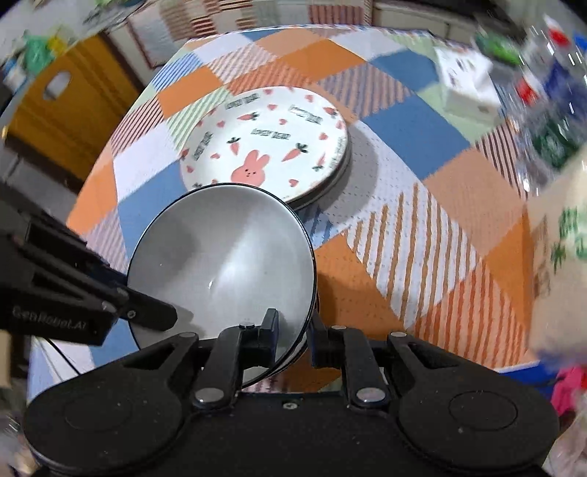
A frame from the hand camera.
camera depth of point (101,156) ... 16.7in
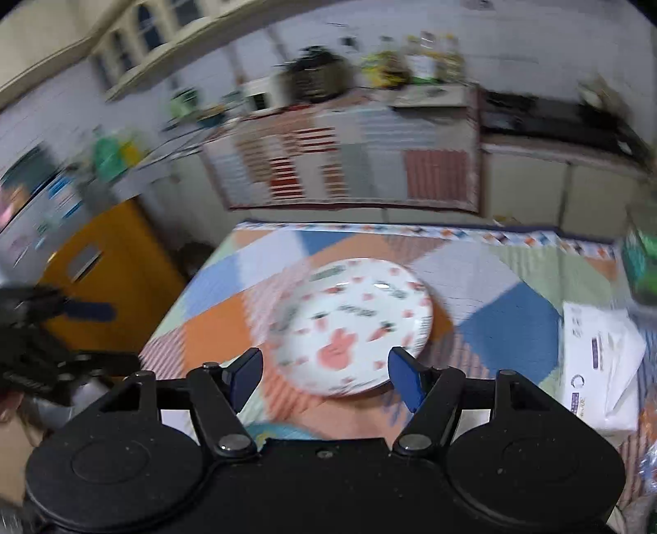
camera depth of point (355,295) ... 16.2in
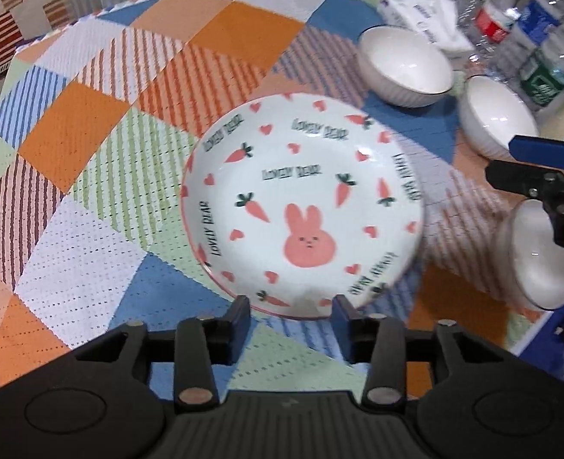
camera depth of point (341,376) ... 10.0in
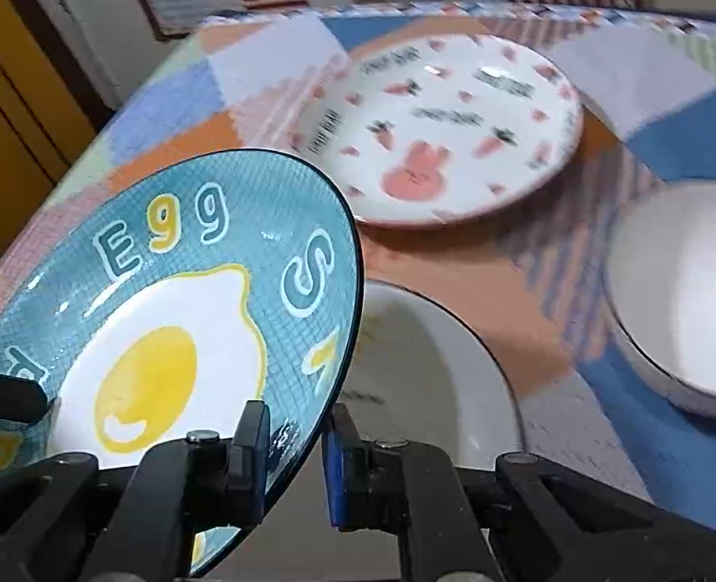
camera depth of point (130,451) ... 7.0in
